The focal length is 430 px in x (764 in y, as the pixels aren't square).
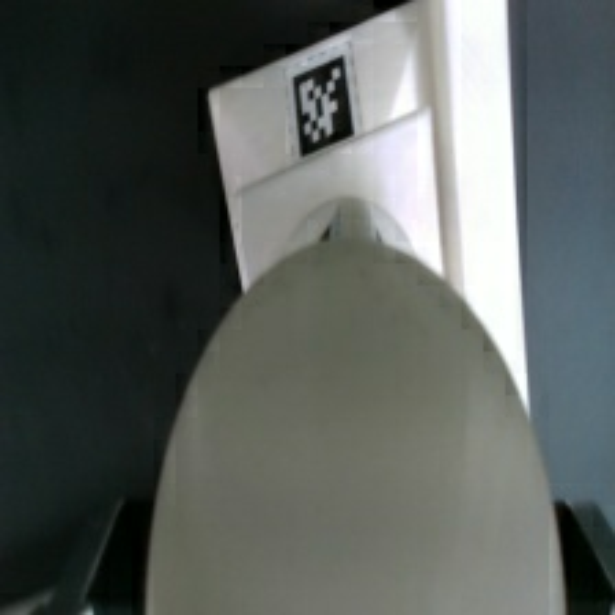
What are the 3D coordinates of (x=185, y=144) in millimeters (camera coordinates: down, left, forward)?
(-38, 53, 183)

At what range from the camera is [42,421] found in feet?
0.679

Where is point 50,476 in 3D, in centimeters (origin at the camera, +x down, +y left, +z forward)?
(4.8, 12.7, 21.2)

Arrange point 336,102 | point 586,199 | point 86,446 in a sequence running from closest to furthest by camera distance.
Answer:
point 336,102 → point 586,199 → point 86,446

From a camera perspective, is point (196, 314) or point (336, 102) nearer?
point (336, 102)

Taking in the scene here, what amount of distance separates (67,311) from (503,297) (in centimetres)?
18.5

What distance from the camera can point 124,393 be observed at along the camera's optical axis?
0.671 ft

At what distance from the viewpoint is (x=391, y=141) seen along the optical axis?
0.122 metres

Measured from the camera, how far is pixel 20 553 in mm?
221

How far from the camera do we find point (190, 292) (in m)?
0.195

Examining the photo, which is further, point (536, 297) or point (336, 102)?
point (536, 297)

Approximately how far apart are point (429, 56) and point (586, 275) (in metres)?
0.095

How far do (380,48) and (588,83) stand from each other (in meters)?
0.089

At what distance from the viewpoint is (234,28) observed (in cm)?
17.5

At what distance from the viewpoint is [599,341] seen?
0.656 feet

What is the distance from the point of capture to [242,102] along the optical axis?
173 mm

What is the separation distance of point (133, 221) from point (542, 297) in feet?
0.598

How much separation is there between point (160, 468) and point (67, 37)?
0.114 meters

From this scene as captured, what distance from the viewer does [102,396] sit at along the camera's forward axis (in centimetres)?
20.5

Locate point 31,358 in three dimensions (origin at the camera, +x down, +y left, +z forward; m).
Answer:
(0.014, 0.129, 0.201)

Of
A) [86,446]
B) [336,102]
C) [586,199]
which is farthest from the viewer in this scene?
[86,446]

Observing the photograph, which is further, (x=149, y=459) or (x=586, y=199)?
(x=149, y=459)

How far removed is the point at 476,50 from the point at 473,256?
0.041 meters
